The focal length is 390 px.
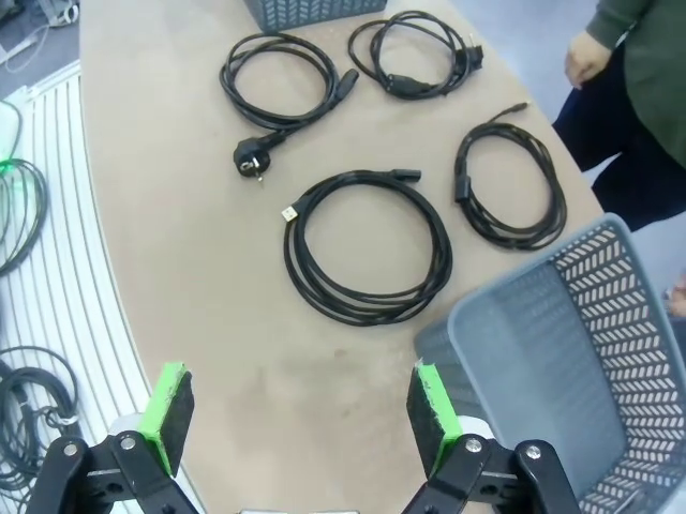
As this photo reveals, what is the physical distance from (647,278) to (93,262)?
0.711 m

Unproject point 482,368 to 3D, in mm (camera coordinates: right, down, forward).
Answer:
(145, 107, 378)

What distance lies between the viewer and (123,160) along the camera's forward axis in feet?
1.331

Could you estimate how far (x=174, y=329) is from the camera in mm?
363

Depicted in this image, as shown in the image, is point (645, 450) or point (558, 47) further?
point (558, 47)

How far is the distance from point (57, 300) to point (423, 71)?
25.25 inches

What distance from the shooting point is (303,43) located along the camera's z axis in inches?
17.61

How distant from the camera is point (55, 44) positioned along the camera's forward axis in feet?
4.582

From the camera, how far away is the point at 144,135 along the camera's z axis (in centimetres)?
41.7

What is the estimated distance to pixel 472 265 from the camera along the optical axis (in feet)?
1.351

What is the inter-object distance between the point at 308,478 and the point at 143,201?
1.117 ft

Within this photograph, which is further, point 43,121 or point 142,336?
point 43,121

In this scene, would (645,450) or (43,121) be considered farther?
(43,121)

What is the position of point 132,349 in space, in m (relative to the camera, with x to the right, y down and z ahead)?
(-0.297, 0.118, 0.487)

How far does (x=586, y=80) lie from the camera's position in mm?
691

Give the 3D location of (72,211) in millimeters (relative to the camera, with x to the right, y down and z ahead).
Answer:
(-447, -90, 531)

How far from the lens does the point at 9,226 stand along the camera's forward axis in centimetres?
50.7

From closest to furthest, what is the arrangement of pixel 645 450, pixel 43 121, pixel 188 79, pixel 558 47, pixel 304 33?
1. pixel 645 450
2. pixel 188 79
3. pixel 304 33
4. pixel 43 121
5. pixel 558 47

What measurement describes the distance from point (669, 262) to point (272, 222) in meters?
1.957

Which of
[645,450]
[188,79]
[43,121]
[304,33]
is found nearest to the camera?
[645,450]

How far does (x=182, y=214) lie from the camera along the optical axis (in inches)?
15.54

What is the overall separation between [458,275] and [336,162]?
184mm

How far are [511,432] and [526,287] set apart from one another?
0.528 feet
